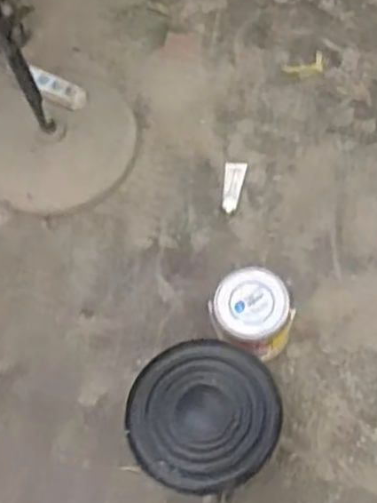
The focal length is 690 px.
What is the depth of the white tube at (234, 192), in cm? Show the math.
Endpoints: (236, 162), (231, 215)
Real size ≈ 13.2 cm
Size in the image = √((236 − 231)² + (215 − 162)²) = 53 px
Depth = focal length × real size / size in the image = 690 × 13.2 / 53 = 171.8 cm
